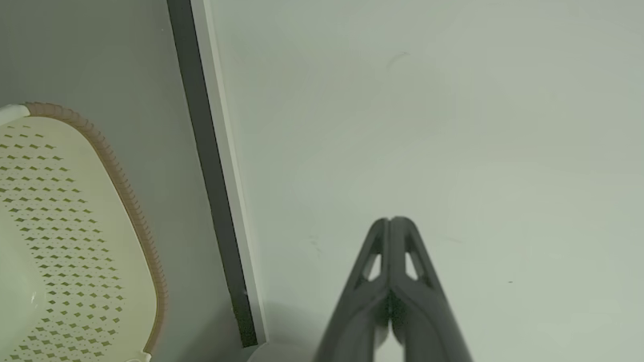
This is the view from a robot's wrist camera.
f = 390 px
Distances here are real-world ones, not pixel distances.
point (417, 29) distance from point (345, 109)	6.0 inches
dist point (406, 203) to point (304, 13)	12.2 inches
larger camera distance point (521, 88) or point (345, 109)	point (345, 109)
estimated 3D distance, point (521, 88) to point (266, 81)	14.6 inches
sensor-to-point (266, 81) distance	24.8 inches
point (417, 29) z distance from camera	20.3 inches
point (406, 203) distance to camera	23.5 inches
